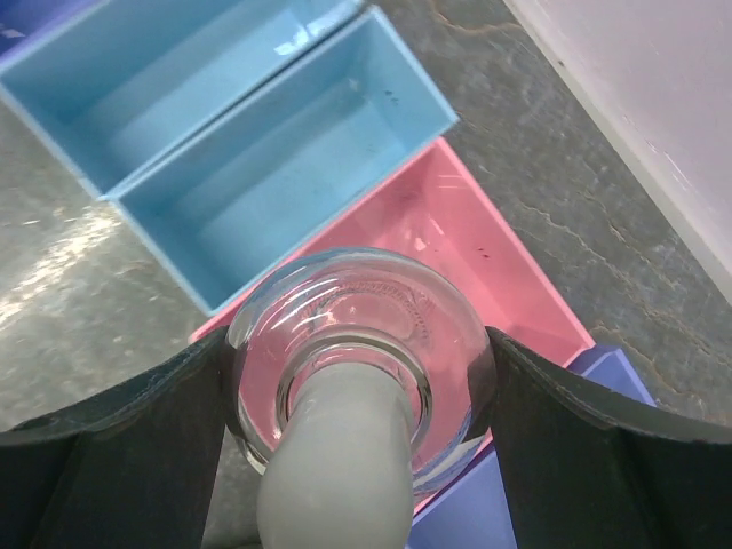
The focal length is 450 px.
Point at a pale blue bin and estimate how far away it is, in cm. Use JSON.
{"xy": [235, 200], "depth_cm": 28.7}
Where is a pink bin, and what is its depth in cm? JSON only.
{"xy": [430, 214], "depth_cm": 31.1}
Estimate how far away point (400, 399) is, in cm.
10.0
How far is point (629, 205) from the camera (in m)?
0.35
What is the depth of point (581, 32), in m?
0.33
